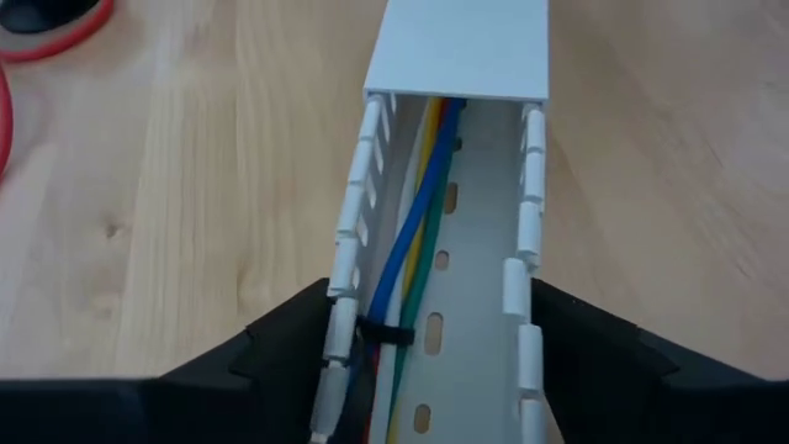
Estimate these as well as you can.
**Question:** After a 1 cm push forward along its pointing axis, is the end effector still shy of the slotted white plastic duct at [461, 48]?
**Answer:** Yes.

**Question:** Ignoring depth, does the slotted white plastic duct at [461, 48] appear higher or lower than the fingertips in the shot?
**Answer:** Higher.

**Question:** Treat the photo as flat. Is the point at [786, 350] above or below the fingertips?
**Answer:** Below.

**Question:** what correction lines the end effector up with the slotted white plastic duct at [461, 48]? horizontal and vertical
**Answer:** Right: 0.8 cm, then up: 6.4 cm.

